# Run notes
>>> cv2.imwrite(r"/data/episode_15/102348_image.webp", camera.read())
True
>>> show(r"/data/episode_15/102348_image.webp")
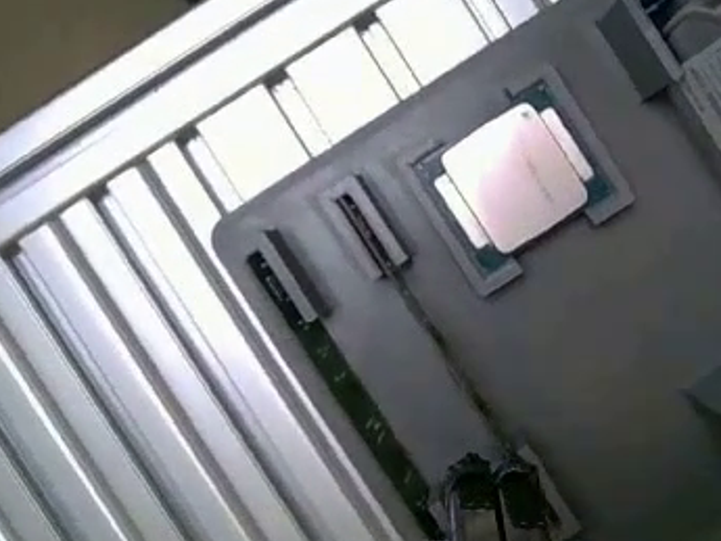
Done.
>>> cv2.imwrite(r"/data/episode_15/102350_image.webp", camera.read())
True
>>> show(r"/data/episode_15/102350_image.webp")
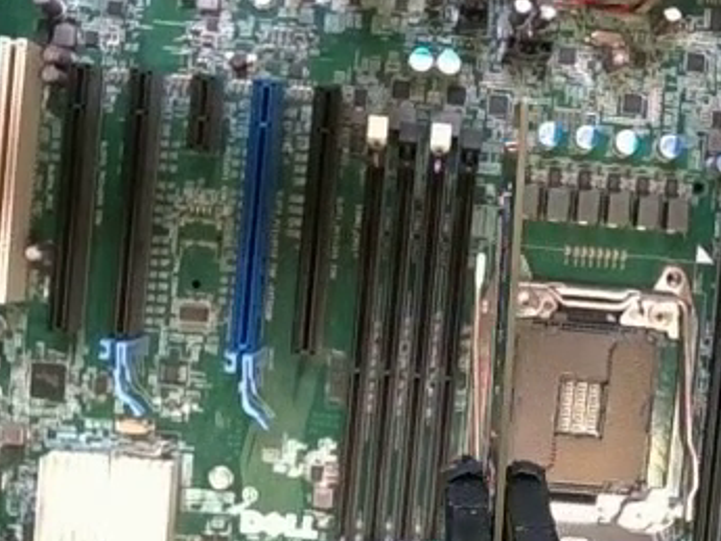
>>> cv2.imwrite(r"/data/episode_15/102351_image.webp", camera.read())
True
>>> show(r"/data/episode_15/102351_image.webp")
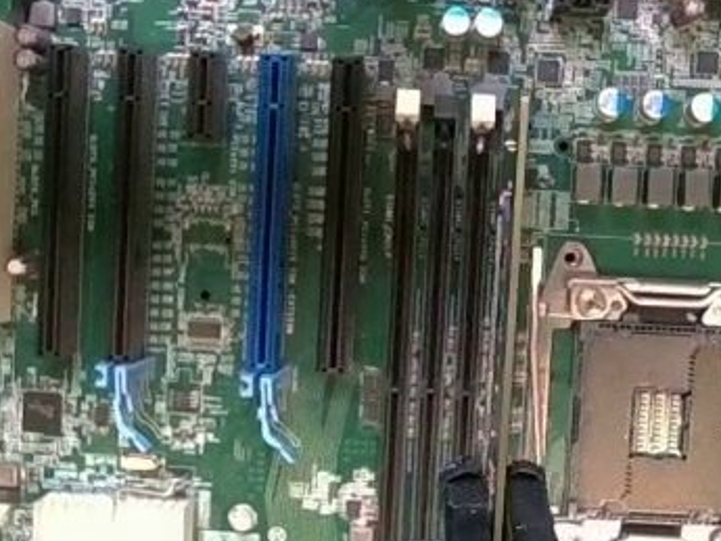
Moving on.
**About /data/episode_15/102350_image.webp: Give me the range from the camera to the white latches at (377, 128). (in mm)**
Roughly 262 millimeters from the viewpoint.

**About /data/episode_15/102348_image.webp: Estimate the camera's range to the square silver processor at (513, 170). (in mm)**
The square silver processor at (513, 170) sits about 281 millimeters away.

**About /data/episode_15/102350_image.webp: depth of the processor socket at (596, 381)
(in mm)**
Approximately 279 millimeters.

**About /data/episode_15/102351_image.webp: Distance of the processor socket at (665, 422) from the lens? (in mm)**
Close to 234 millimeters.

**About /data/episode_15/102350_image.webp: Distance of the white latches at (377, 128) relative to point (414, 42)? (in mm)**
Best guess: 39 millimeters.

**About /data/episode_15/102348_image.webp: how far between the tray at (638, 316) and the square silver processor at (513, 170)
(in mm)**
Just about 71 millimeters.

